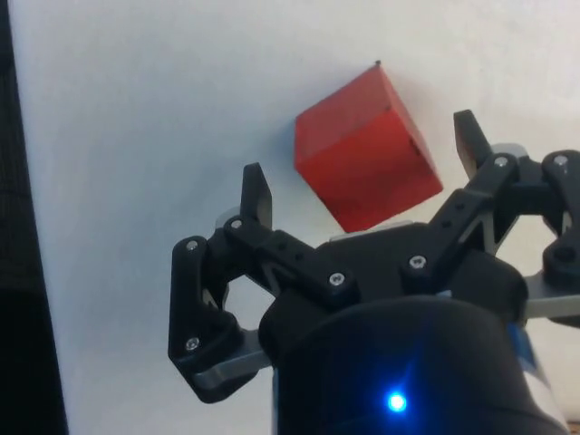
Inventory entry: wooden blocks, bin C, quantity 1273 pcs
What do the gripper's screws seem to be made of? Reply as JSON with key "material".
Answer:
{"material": "metal"}
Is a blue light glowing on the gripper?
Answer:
Yes, a blue light is glowing on the gripper.
For this image, determine the depth of the surface at 37,122. In inches, please. Answer in a sentence.
Answer:
The surface at 37,122 lies at roughly 11.2 inches from the camera.
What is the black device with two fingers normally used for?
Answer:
It is normally used for grasping and holding objects.
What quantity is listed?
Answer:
1273 pcs
